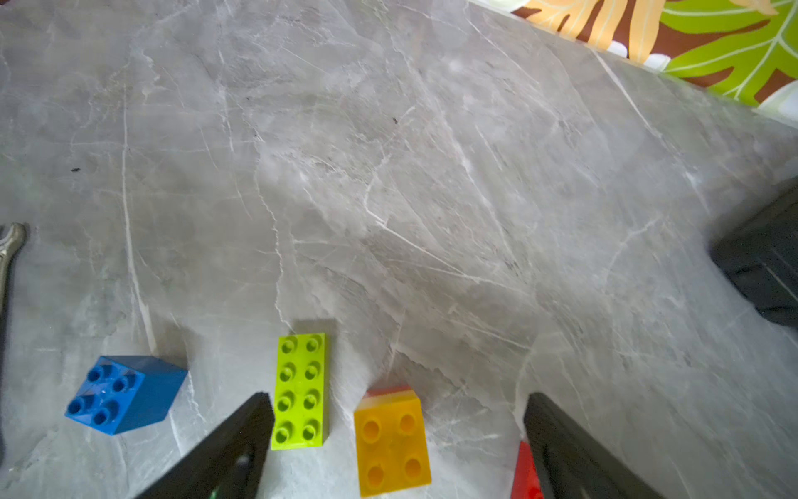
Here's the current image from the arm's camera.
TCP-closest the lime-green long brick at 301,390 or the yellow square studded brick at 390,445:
the yellow square studded brick
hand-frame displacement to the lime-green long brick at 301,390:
left: 64 mm, down: 71 mm, forward: 62 mm
